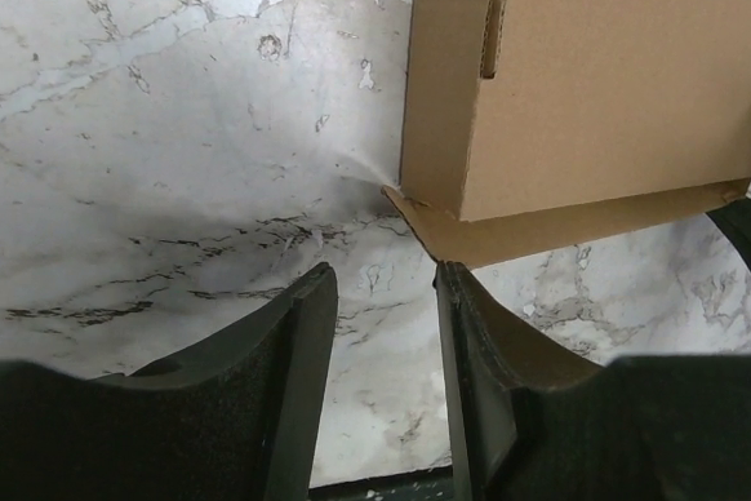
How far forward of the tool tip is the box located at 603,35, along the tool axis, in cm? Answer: 5.6 centimetres
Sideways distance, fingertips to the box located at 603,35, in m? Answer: Right by 0.066 metres
